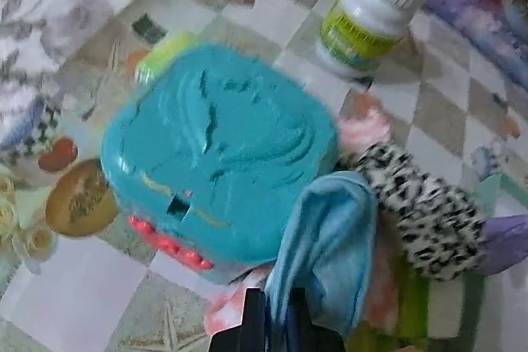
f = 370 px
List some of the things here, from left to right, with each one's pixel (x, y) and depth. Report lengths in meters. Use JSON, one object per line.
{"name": "teal plastic box", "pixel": [209, 163], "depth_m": 0.125}
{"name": "leopard print scrunchie", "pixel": [441, 224], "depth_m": 0.148}

